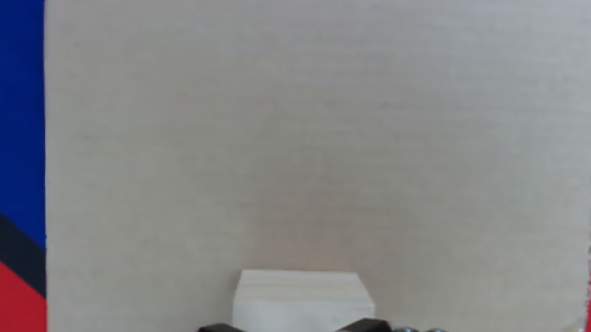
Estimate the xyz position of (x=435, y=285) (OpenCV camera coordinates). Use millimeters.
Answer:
(76, 64, 294)

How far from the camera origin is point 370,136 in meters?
0.29

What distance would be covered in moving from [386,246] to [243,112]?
0.10 m

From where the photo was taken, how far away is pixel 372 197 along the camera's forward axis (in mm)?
291

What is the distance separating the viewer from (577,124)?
292 mm

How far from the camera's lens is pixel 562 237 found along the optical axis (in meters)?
0.29

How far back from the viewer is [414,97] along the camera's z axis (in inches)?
11.38

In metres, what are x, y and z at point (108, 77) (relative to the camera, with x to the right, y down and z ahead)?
(-0.095, -0.045, 0.283)

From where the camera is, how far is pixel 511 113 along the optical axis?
0.29m

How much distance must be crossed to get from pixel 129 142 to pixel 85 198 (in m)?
0.04

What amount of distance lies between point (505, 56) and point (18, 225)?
26.8 centimetres

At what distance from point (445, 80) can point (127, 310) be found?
0.678ft

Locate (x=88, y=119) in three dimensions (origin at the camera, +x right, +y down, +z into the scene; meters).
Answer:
(-0.106, -0.024, 0.284)

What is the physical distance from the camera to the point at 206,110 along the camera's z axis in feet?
0.94

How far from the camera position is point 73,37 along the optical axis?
28.2cm

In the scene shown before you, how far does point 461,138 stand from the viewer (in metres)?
0.29

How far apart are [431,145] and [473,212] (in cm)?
4.3

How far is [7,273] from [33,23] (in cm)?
12.9
